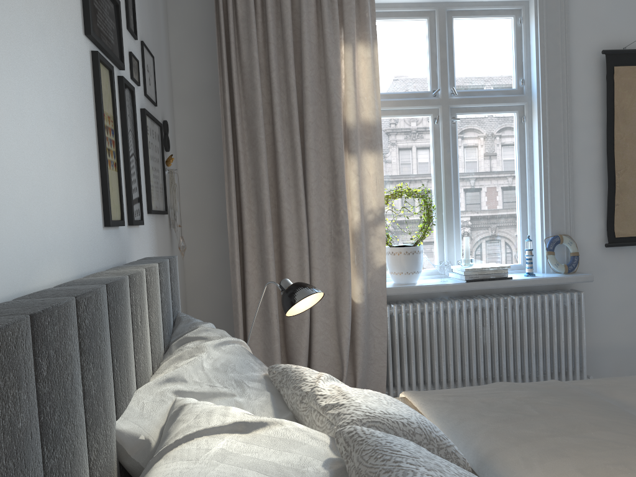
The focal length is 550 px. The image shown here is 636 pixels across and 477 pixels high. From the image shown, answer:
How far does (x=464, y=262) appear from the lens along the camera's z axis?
3.11 meters

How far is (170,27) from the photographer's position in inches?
117

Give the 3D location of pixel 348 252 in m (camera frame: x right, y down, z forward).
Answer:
(0.15, 0.02, 2.82)

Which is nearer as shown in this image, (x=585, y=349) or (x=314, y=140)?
(x=314, y=140)

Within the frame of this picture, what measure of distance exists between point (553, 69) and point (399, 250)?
4.52 ft

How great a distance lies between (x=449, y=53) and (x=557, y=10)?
640 mm

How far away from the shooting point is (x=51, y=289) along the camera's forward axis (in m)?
0.99

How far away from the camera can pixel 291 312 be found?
2.00 metres

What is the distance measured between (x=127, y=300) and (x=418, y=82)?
8.33 feet

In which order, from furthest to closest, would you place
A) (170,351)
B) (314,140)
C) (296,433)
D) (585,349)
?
(585,349)
(314,140)
(170,351)
(296,433)

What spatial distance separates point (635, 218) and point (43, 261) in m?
3.22

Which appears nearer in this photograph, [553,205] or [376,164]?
[376,164]

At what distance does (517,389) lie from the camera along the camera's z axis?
174 cm

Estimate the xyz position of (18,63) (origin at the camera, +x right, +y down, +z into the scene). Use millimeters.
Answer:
(-592, -365, 1088)

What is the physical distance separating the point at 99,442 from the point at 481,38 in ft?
10.2

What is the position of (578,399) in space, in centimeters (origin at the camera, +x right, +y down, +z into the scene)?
(74, 43, 157)

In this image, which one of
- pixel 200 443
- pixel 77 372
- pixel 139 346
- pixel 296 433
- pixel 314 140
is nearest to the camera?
pixel 77 372

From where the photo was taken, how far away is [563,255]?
322 cm

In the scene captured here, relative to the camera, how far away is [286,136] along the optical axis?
284 centimetres

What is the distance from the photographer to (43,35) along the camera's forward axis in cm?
123

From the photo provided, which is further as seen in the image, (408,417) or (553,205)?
(553,205)

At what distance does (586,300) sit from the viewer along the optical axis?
3.27 m

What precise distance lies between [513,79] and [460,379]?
1788 mm
